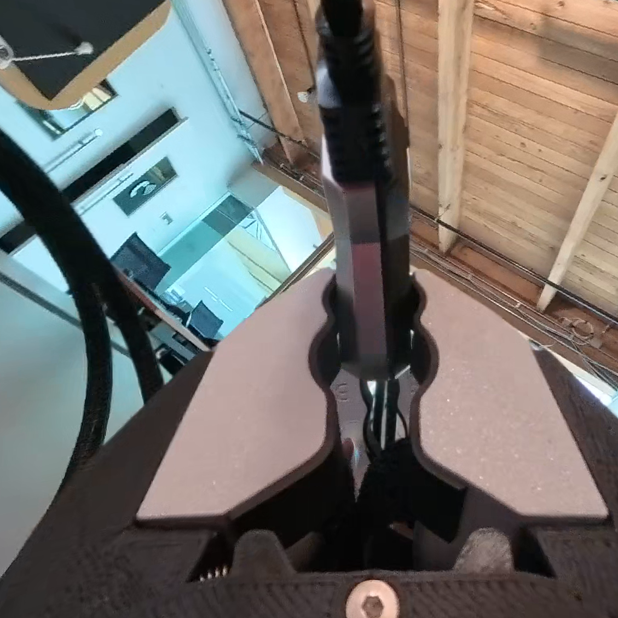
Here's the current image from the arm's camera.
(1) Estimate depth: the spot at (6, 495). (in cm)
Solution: 19.9 cm
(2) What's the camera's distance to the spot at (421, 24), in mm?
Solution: 3148 mm
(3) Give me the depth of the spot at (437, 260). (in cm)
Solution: 480.4 cm
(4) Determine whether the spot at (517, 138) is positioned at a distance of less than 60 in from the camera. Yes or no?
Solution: No
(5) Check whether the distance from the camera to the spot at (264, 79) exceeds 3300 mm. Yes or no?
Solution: Yes
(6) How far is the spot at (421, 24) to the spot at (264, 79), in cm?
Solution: 237.6 cm
